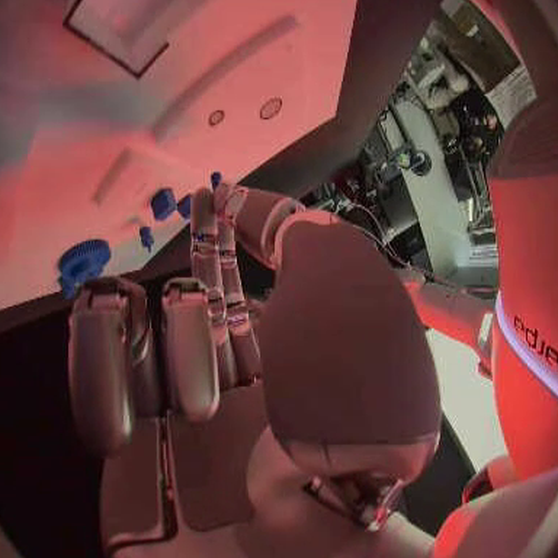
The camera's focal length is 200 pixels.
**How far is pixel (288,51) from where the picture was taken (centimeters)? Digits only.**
9.7

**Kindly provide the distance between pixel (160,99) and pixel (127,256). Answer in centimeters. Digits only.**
22.4

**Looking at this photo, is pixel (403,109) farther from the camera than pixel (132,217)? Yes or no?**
Yes.

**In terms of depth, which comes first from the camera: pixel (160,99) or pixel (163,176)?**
pixel (160,99)

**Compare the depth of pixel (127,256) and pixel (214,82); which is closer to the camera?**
pixel (214,82)

